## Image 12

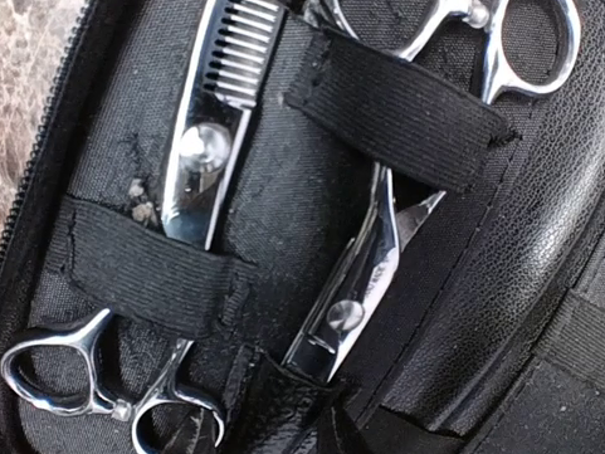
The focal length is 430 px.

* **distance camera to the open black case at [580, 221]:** 0.088 meters
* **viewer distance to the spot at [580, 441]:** 0.106 meters
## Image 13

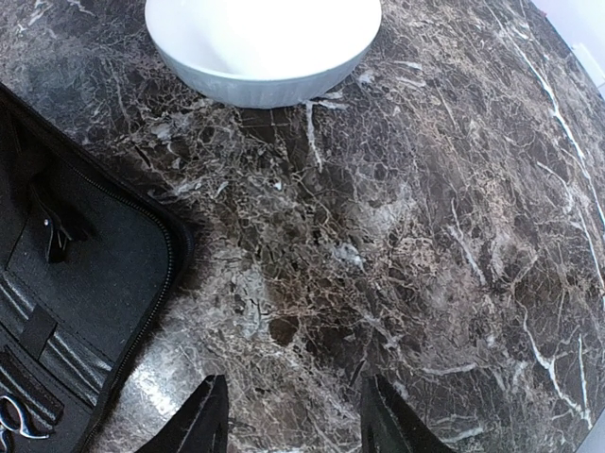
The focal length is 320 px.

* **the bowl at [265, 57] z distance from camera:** 0.183 meters
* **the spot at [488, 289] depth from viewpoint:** 0.187 meters
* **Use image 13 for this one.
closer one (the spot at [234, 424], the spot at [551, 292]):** The spot at [234, 424]
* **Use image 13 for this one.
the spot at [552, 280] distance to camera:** 0.197 meters
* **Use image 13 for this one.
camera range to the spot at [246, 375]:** 0.160 meters
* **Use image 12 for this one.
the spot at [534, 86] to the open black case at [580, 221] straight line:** 0.036 meters
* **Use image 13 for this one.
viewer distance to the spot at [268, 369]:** 0.162 meters
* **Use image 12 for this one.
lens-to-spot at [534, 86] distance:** 0.076 meters
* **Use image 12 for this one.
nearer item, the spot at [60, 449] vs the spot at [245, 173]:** The spot at [245, 173]
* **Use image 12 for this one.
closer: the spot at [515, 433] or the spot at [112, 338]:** The spot at [112, 338]
